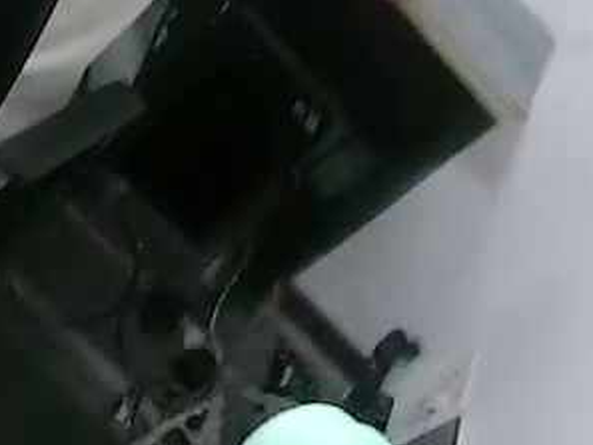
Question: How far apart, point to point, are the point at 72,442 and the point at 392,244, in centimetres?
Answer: Roughly 144.5 cm in a straight line.

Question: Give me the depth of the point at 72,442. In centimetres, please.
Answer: It's about 44.8 cm away.

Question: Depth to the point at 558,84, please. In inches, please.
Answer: About 69.9 in from the camera.

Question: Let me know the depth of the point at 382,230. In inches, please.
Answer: I'd estimate 73.3 in.

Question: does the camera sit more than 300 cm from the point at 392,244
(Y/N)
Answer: N

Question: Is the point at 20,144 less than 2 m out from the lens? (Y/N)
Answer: Y

